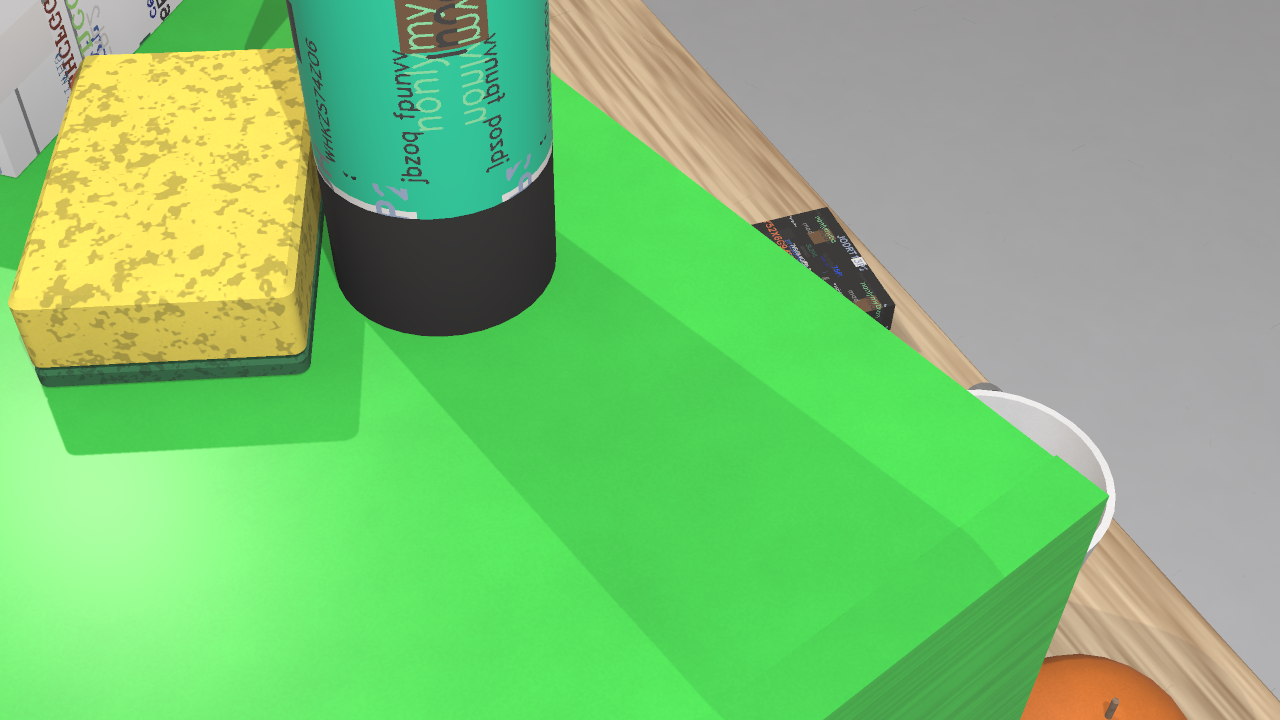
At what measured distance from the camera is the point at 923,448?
1.168ft

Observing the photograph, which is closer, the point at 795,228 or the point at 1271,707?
the point at 1271,707

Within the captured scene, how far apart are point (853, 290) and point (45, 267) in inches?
17.54

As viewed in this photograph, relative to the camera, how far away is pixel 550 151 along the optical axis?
368 mm

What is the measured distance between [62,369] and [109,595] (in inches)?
2.66

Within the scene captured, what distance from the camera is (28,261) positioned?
0.353 m

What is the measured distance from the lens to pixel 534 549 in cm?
33.3

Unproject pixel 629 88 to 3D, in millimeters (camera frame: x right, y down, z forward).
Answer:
(-6, -163, 880)

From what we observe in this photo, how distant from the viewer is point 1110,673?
519 mm

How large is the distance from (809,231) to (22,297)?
1.547 ft

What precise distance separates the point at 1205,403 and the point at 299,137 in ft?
5.156

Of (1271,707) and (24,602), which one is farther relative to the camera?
(1271,707)

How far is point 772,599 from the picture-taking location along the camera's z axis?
325 millimetres

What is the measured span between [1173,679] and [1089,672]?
10.6 cm

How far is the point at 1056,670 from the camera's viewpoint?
523mm

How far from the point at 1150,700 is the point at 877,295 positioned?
0.264m

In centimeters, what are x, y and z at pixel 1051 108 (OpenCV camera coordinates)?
(60.7, -37.1, 215.8)

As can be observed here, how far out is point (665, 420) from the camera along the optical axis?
0.361m

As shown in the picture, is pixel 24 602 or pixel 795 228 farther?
pixel 795 228

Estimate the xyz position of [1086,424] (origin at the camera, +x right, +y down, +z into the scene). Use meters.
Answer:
(0.527, 0.076, 1.728)

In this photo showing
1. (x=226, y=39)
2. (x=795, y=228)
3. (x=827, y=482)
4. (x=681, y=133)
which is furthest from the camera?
(x=681, y=133)

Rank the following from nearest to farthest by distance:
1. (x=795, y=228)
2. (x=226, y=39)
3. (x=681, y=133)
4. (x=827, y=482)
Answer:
(x=827, y=482) < (x=226, y=39) < (x=795, y=228) < (x=681, y=133)

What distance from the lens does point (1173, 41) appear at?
228.4cm
